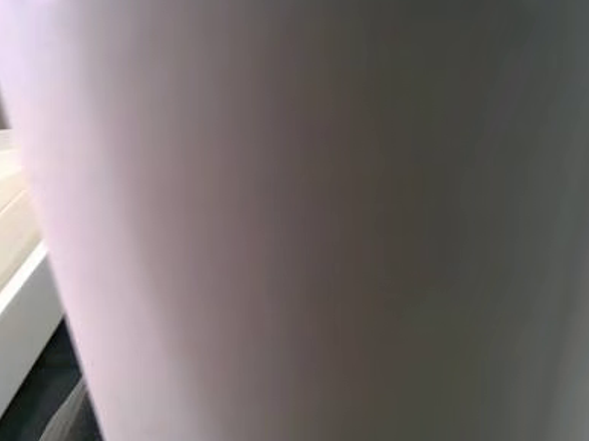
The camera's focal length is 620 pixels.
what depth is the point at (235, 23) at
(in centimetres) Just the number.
4.0
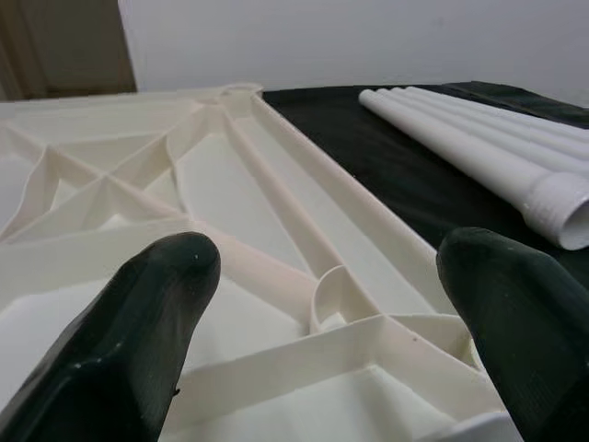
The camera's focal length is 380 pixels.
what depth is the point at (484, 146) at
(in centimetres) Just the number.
32.6
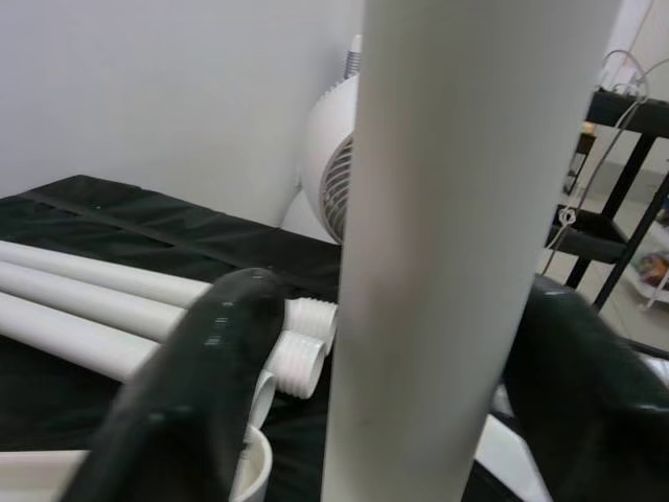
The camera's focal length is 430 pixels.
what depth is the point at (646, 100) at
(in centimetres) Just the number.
74.8
